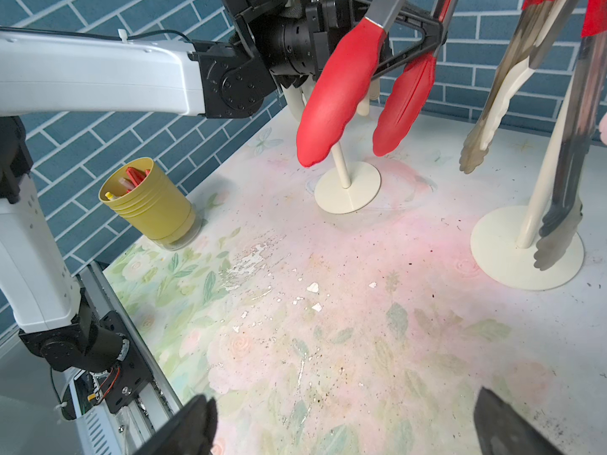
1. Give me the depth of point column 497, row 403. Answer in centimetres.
7.5 centimetres
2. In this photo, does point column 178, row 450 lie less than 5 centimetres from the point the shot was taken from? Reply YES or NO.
NO
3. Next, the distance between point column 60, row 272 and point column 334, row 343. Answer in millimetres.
375 millimetres
